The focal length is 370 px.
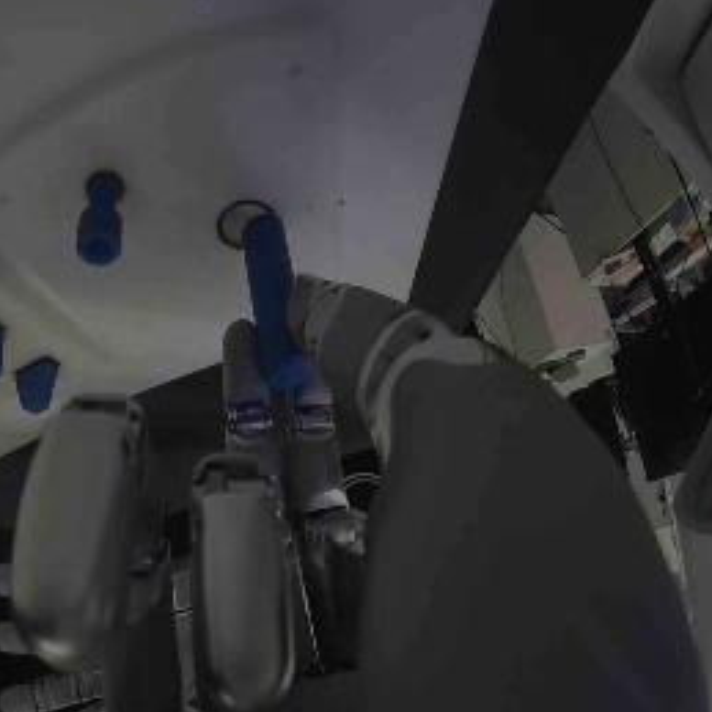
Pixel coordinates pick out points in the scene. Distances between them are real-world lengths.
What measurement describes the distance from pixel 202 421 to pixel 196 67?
0.253m

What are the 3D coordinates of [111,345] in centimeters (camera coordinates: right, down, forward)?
(-12.1, -0.9, 16.4)

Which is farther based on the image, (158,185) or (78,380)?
(78,380)

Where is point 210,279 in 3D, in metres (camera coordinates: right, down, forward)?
(-0.063, -0.028, 0.155)

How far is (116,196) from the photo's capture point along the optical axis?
103 millimetres

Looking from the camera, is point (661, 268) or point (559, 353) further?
point (559, 353)

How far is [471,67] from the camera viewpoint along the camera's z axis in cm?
11.1

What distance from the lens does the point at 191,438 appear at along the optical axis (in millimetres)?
316

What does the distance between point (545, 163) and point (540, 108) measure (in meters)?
0.035

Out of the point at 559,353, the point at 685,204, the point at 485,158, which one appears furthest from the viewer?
the point at 559,353

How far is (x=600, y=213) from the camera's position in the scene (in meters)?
0.867

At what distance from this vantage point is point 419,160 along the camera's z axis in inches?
5.60

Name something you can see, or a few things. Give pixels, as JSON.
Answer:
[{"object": "blue peg", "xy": [273, 320]}]

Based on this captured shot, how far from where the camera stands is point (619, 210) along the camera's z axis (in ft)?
2.655

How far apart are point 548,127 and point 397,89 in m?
0.076

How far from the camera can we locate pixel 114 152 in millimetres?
91

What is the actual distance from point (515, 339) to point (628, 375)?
584 mm

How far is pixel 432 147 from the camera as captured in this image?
13.8cm
